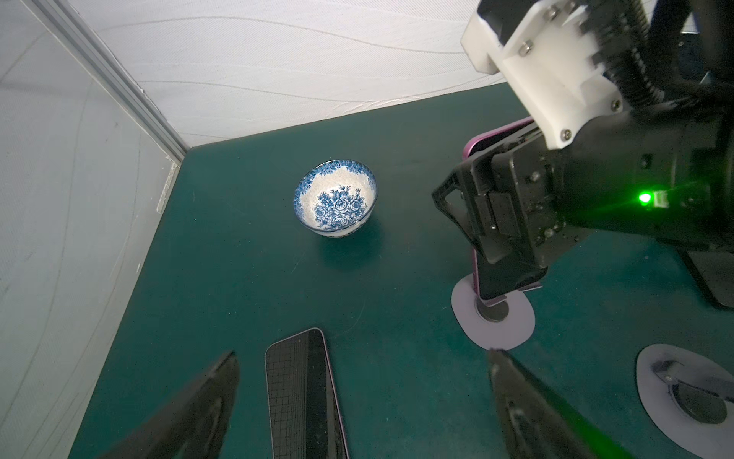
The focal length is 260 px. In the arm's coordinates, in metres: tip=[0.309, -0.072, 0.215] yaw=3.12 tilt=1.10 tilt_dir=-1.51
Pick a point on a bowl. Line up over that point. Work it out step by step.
Bowl: at (335, 198)
Going straight down, the gripper lands at: (390, 400)
Gap right in the image: about -0.067 m
Gap up in the image: about 0.249 m
Image right, in the arm's axes = (cos(yaw), sin(yaw)) = (cos(3.12), sin(3.12)) = (-1.000, 0.022)
Image up, in the arm's axes = (-sin(yaw), cos(yaw)) = (-0.022, -1.000)
Move = gap right * image right + gap up * image up = -0.067 * (-1.000, 0.022) + 0.249 * (-0.022, -1.000) = (0.062, -0.250) m
Goal = tip + move = (0.309, -0.072) + (0.062, -0.250) = (0.371, -0.322) m
Distance to move = sqrt(0.062^2 + (-0.250)^2) = 0.258 m
Already lined up (within 0.02 m)? 0.258 >= 0.02, so no
